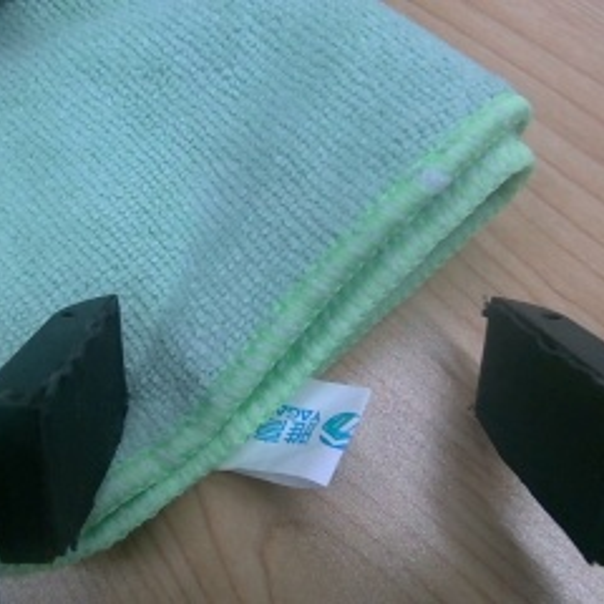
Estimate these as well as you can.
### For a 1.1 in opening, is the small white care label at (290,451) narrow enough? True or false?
True

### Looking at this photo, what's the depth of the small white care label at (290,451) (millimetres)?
Approx. 106 mm

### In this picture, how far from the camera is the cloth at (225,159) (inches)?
Approx. 4.8 in

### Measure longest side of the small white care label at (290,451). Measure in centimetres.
Approx. 2.6 cm

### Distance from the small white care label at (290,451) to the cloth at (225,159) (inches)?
Approx. 2.5 in

